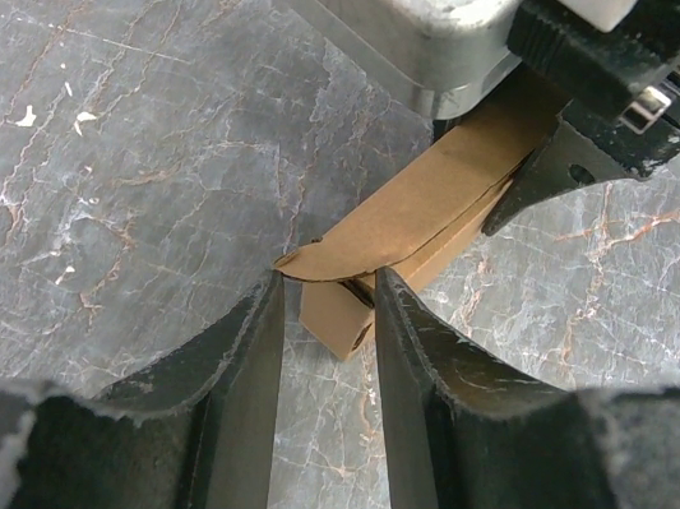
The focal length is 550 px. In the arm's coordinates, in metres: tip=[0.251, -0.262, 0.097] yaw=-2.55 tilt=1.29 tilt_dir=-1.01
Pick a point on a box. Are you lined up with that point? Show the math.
Box: pixel (411, 227)
Where the gripper would land if lowered straight down: (327, 282)
Gap right in the image ≈ 0.024 m
Gap up in the image ≈ 0.016 m
Image right, in the arm's axes = (cos(yaw), sin(yaw)) = (cos(-2.55), sin(-2.55)) = (-0.830, -0.558)
Image up, in the arm's axes = (-sin(yaw), cos(yaw)) = (0.558, -0.830)
Move = gap right × image right + gap up × image up = 0.024 × (-0.830, -0.558) + 0.016 × (0.558, -0.830) = (-0.011, -0.027) m
Target = tip + move = (0.251, -0.262) + (-0.011, -0.027) = (0.240, -0.289) m
Length of the move = √((-0.011)² + (-0.027)²) = 0.029 m
Lined up (within 0.02 m)? 0.029 ≥ 0.02, so no
